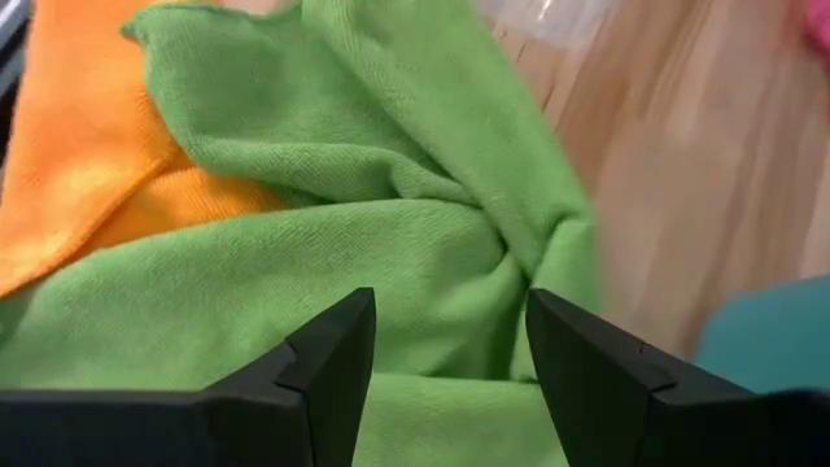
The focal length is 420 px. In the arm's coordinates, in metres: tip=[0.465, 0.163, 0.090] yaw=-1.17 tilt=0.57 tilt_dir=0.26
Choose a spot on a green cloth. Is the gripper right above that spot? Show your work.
Green cloth: at (388, 247)
Spot straight below the gripper: (431, 316)
Gap right in the picture ~ -0.017 m
Gap up in the picture ~ 0.027 m
Picture right, in the arm's axes = (cos(yaw), sin(yaw)) = (cos(-1.17), sin(-1.17)) = (0.390, -0.921)
Picture up, in the arm's axes = (-sin(yaw), cos(yaw)) = (0.921, 0.390)
Move = gap right * picture right + gap up * picture up = -0.017 * (0.390, -0.921) + 0.027 * (0.921, 0.390) = (0.018, 0.026) m
New position = tip + move = (0.465, 0.163) + (0.018, 0.026) = (0.483, 0.189) m
Length of the move = sqrt(0.018**2 + 0.026**2) = 0.032 m
Lined up (within 0.02 m)? 0.032 >= 0.02, so no
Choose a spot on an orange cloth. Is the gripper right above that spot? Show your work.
Orange cloth: at (90, 155)
Spot straight below the gripper: (431, 316)
Gap right in the picture ~ -0.140 m
Gap up in the picture ~ 0.065 m
Picture right, in the arm's axes = (cos(yaw), sin(yaw)) = (cos(-1.17), sin(-1.17)) = (0.390, -0.921)
Picture up, in the arm's axes = (-sin(yaw), cos(yaw)) = (0.921, 0.390)
Move = gap right * picture right + gap up * picture up = -0.140 * (0.390, -0.921) + 0.065 * (0.921, 0.390) = (0.005, 0.154) m
New position = tip + move = (0.465, 0.163) + (0.005, 0.154) = (0.470, 0.317) m
Length of the move = sqrt(0.005**2 + 0.154**2) = 0.154 m
Lined up (within 0.02 m)? 0.154 >= 0.02, so no
